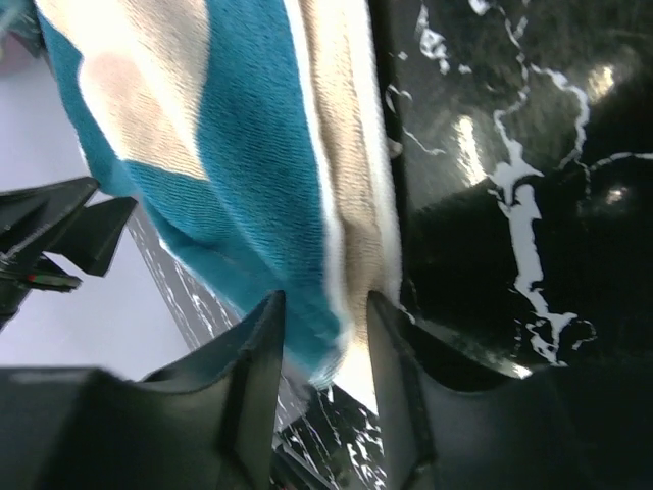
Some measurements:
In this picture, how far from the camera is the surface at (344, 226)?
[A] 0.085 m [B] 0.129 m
[B]
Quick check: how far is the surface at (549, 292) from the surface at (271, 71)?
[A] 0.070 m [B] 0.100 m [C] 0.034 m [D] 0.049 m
[B]
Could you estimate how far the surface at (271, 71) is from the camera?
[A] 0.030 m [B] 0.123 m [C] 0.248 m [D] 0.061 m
[B]
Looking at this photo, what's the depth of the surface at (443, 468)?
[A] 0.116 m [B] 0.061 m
[B]
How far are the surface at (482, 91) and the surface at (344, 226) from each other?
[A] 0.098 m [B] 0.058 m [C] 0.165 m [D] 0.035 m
[B]
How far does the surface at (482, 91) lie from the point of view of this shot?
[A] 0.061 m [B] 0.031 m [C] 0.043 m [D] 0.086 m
[D]
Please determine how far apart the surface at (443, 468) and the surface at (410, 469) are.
0.015 m
